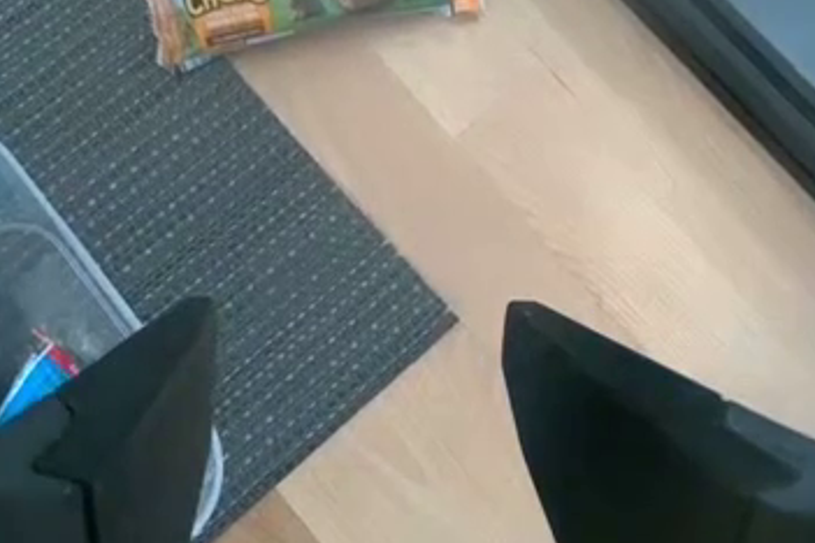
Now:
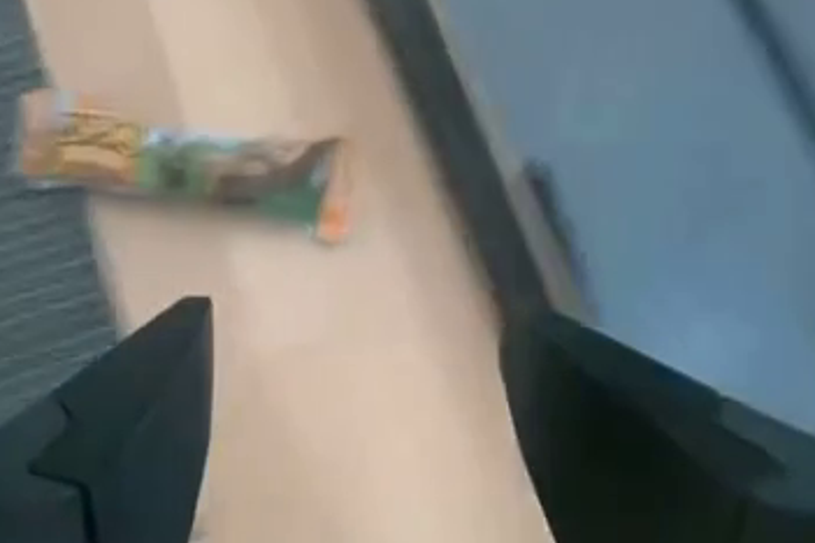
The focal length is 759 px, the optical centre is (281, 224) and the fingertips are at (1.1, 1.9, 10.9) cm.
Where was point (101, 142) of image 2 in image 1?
[230, 1]
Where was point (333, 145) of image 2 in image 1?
out of view
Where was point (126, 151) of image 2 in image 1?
out of view
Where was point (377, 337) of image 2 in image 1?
[546, 85]
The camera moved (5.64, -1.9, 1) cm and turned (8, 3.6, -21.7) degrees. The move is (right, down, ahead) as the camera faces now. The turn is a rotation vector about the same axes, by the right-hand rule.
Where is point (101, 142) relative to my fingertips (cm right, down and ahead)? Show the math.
Same point in image 1: (230, 1)
Lens distortion: small
Corrected for the turn = (230, 1) rotated by (-8, -3.6, 21.7) degrees = (250, 98)
Disparity in x = 250 − 101 = 149 px
Pixels from centre = 250 − 281 = -31 px
Depth = (focal length × move right − pixels from centre × move ahead) / disparity = (759 × 5.64 − (-31) × 1) / 149 = (4280.76 − (-31)) / 149 = 4311.76 / 149 = 28.9 cm
Right of the camera = (x − centre x) × depth / focal length = (101 − 281) × 28.9 / 759 = -6.9 cm
Down from the camera = (y − centre y) × depth / focal length = (142 − 224) × 28.9 / 759 = -3.1 cm
Offset = (right, down, depth) − fingertips = (-6.9, -3.1, 28.9) − (1.1, 1.9, 10.9) = (-8.0, -5.0, 18.0) cm
Is that point where the fingertips would close? no
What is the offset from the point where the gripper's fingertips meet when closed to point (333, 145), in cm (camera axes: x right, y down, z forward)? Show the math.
Same point in image 1: out of view, so can't triangulate
Depth ≈ 30.9 cm
Right of the camera = (x − centre x) × depth / focal length = (333 − 281) × 30.9 / 759 = 2.1 cm
Down from the camera = (y − centre y) × depth / focal length = (145 − 224) × 30.9 / 759 = -3.2 cm
Offset = (right, down, depth) − fingertips = (2.1, -3.2, 30.9) − (1.1, 1.9, 10.9) = (1.0, -5.1, 20.0) cm
Is that point where the fingertips would close? no
